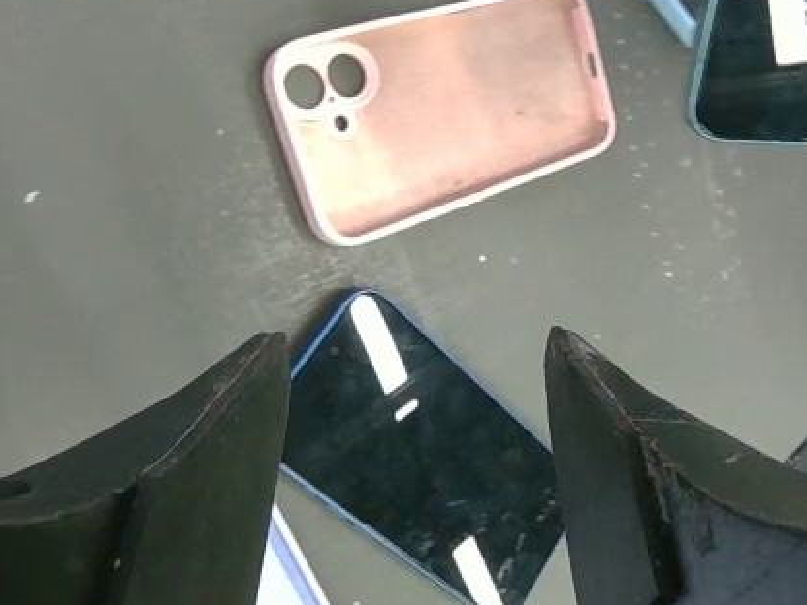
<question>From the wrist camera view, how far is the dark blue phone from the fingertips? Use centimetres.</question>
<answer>14.9</answer>
